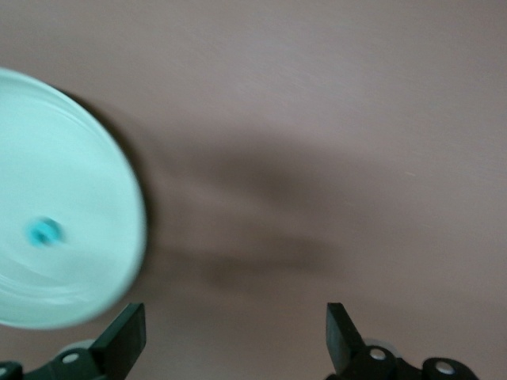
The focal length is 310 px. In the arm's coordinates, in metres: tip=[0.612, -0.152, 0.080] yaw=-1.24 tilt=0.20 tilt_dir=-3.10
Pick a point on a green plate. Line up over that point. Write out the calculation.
Green plate: at (73, 221)
Where the gripper would land: (249, 240)
Error right in the image ~ -0.142 m
Error up in the image ~ 0.018 m
Image right, in the arm's axes = (cos(yaw), sin(yaw)) = (cos(-1.24), sin(-1.24)) = (0.325, -0.946)
Image up, in the arm's axes = (-sin(yaw), cos(yaw)) = (0.946, 0.325)
Move = error right * image right + error up * image up = -0.142 * (0.325, -0.946) + 0.018 * (0.946, 0.325) = (-0.029, 0.140) m
Goal = tip + move = (0.612, -0.152) + (-0.029, 0.140) = (0.583, -0.012) m
Length of the move = sqrt((-0.029)**2 + 0.140**2) = 0.143 m
Lined up before the move (within 0.02 m)? 0.143 >= 0.02, so no
